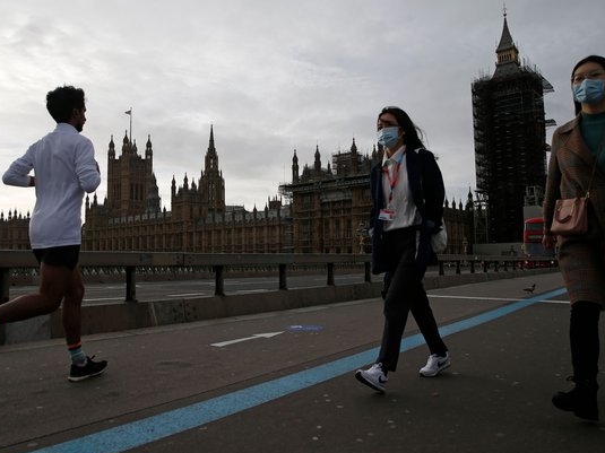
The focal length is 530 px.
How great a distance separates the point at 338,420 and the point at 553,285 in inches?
599

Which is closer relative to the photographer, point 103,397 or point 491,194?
point 103,397

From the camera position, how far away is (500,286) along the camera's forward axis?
1531 cm

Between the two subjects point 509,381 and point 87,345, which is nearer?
point 509,381

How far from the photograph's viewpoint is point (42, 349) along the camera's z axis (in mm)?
4699

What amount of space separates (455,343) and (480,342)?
0.85 feet

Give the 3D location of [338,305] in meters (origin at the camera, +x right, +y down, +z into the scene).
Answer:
(0.63, 1.38, 9.33)

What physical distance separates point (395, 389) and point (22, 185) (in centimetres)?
295

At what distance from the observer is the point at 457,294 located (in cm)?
1206

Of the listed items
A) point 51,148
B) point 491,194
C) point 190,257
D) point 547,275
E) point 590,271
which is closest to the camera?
point 590,271

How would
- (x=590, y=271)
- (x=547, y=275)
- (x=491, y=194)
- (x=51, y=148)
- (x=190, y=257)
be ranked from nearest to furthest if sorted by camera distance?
(x=590, y=271)
(x=51, y=148)
(x=190, y=257)
(x=547, y=275)
(x=491, y=194)

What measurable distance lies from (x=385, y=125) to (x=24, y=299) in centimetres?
276

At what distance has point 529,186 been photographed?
240ft

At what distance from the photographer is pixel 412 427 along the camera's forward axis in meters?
2.71

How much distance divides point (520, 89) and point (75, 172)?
83842mm

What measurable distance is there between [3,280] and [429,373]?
3.86 m

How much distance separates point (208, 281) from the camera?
20608mm

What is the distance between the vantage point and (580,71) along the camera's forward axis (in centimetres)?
323

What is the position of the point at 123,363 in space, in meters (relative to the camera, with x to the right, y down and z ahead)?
(-1.42, 1.09, 4.23)

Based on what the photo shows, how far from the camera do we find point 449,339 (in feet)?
18.4

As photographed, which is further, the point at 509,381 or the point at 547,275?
the point at 547,275

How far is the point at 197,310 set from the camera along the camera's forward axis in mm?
6914

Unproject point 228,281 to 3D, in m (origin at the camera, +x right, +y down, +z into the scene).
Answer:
(-2.81, 2.12, 20.39)
